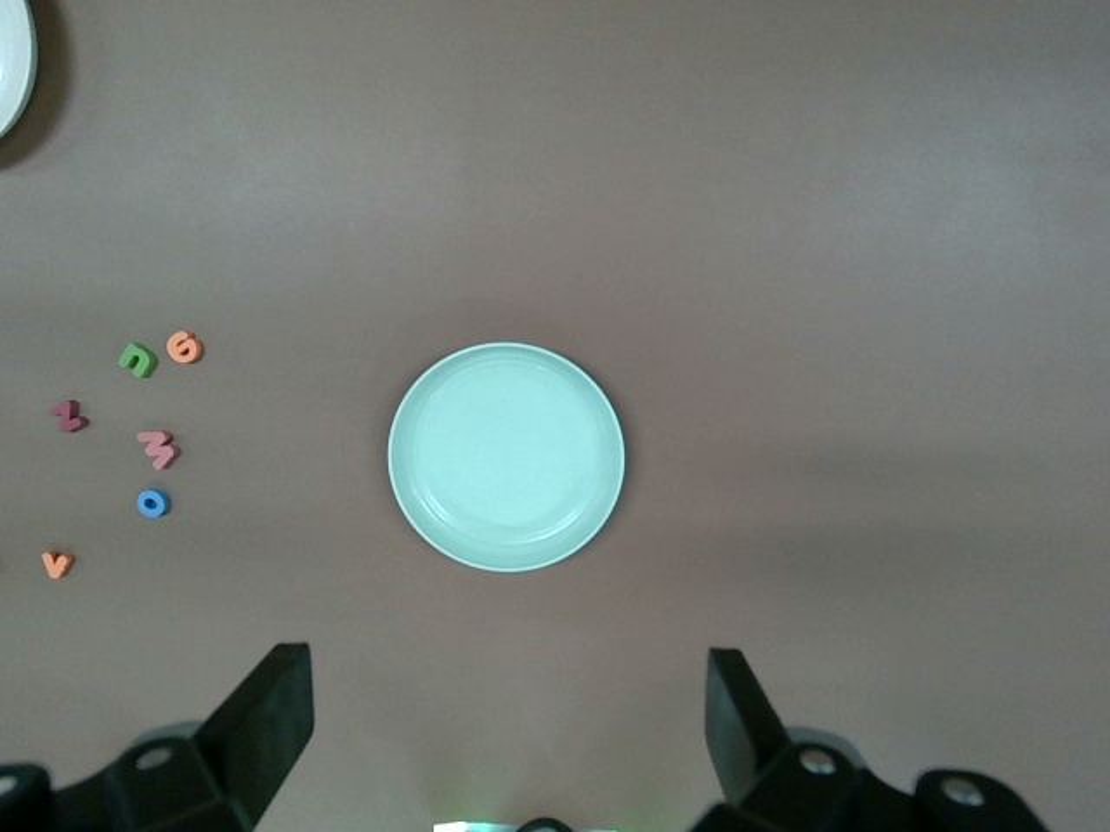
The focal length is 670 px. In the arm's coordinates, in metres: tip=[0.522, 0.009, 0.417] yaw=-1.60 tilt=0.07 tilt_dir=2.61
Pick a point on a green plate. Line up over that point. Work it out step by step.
Green plate: at (505, 455)
Where the gripper would land: (557, 403)
Error right in the image ≈ -0.046 m
Error up in the image ≈ -0.045 m
Image right, in the arm's axes = (cos(yaw), sin(yaw)) = (cos(-1.60), sin(-1.60)) = (-0.029, -1.000)
Image up, in the arm's axes = (-sin(yaw), cos(yaw)) = (1.000, -0.029)
Move = error right × image right + error up × image up = -0.046 × (-0.029, -1.000) + (-0.045) × (1.000, -0.029) = (-0.044, 0.047) m
Goal = tip + move = (0.522, 0.009) + (-0.044, 0.047) = (0.478, 0.056) m
Length of the move = √((-0.044)² + 0.047²) = 0.064 m
Lined up already (within 0.02 m)? 0.064 ≥ 0.02, so no
